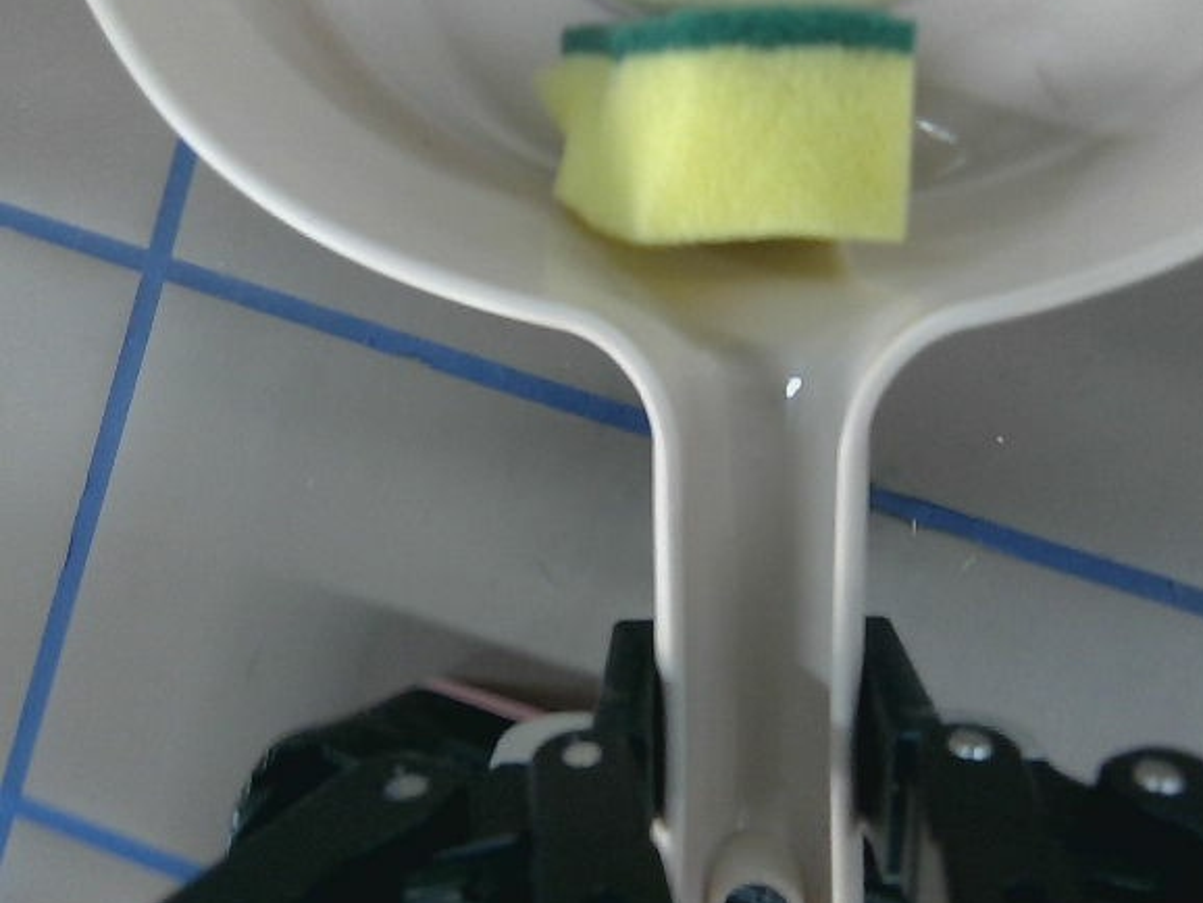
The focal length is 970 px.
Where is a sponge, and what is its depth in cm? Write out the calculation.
Pixel: (719, 123)
Edges: (561, 128), (911, 122)
Size in the image = sqrt((911 - 561)^2 + (128 - 122)^2) = 350 px
Real size: about 6.4 cm
Depth = focal length * real size / size in the image = 970 * 6.4 / 350 = 17.7 cm
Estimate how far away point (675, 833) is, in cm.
14.6
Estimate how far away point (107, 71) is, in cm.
37.6
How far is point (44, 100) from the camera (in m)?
0.38
